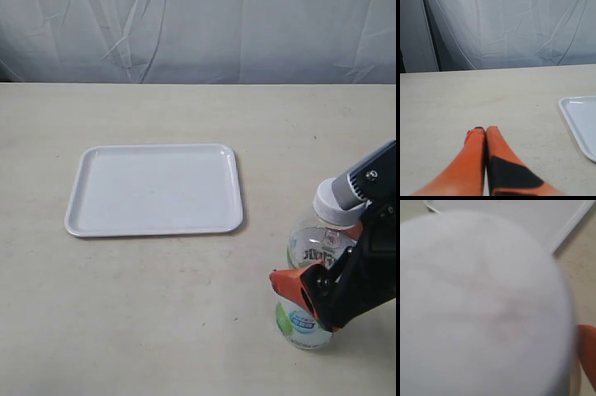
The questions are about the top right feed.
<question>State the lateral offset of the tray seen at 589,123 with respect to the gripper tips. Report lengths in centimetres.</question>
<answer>22.4 cm to the right.</answer>
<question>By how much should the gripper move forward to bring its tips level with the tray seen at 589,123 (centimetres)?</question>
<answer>Estimated 27.5 cm.</answer>
